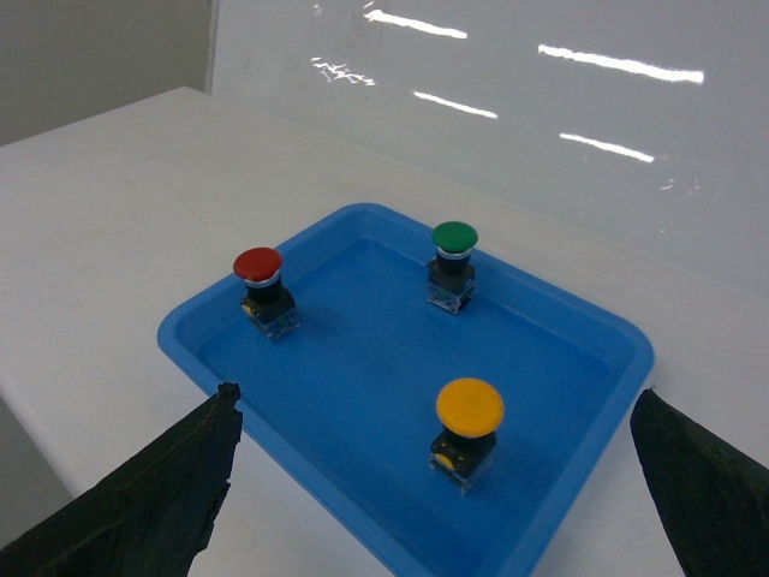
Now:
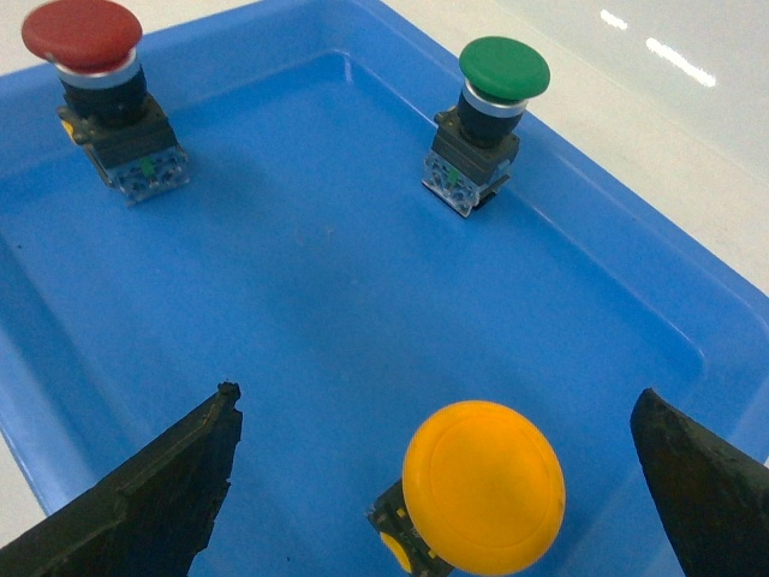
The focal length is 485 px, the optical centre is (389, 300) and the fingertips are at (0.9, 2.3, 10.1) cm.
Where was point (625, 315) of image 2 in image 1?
[558, 349]
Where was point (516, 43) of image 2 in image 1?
[458, 223]
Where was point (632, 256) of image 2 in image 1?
[555, 316]
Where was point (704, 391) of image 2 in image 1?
[608, 381]
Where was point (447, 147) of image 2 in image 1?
[436, 279]
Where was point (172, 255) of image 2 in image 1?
[300, 363]
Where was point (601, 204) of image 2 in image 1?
[530, 292]
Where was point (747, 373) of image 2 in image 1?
[625, 364]
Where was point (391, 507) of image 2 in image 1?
[438, 443]
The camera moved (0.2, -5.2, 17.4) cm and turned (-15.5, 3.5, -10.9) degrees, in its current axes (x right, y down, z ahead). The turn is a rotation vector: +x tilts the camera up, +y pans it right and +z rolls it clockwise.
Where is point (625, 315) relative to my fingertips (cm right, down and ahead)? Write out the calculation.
In image 1: (558, 349)
Lens distortion: small
Corrected for the turn = (558, 349) rotated by (15.5, -3.5, 10.9) degrees = (526, 246)
Parallax in x = 526 - 625 = -99 px
Pixels from centre = 526 - 389 = 137 px
Depth = (focal length · move right - pixels from centre · move ahead) / parallax = (485 · 0.2 - 137 · 17.4) / (-99) = (97 - 2383.8) / (-99) = -2286.8 / (-99) = 23.1 cm
Right of the camera = (x - centre x) · depth / focal length = (625 - 389) · 23.1 / 485 = 11.2 cm
Down from the camera = (y - centre y) · depth / focal length = (315 - 300) · 23.1 / 485 = 0.7 cm
Offset = (right, down, depth) - fingertips = (11.2, 0.7, 23.1) - (0.9, 2.3, 10.1) = (10.3, -1.6, 13.0) cm
Between the fingers? no
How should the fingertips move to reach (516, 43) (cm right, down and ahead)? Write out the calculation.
In image 1: (458, 223)
Lens distortion: small
Corrected for the turn = (458, 223) rotated by (15.5, -3.5, 10.9) degrees = (460, 94)
Parallax in x = 460 - 516 = -56 px
Pixels from centre = 460 - 389 = 71 px
Depth = (focal length · move right - pixels from centre · move ahead) / parallax = (485 · 0.2 - 71 · 17.4) / (-56) = (97 - 1235.4) / (-56) = -1138.4 / (-56) = 20.3 cm
Right of the camera ≈ 5.4 cm
Down from the camera ≈ -10.9 cm
Offset = (right, down, depth) - fingertips = (5.4, -10.9, 20.3) - (0.9, 2.3, 10.1) = (4.5, -13.2, 10.2) cm
Between the fingers? no
